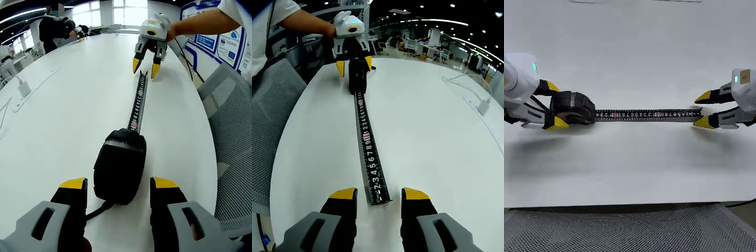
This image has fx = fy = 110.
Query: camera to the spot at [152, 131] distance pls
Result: 0.207 metres
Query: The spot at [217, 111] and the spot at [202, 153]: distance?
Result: 0.167 metres
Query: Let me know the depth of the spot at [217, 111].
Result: 0.245 metres
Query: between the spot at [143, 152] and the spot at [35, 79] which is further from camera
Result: the spot at [35, 79]
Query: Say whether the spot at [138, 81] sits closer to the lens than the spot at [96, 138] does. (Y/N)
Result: N
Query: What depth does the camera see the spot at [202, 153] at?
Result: 0.179 metres
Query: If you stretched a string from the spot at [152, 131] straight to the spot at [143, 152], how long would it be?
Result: 0.117 metres
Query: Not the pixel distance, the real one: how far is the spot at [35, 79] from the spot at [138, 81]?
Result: 0.487 metres
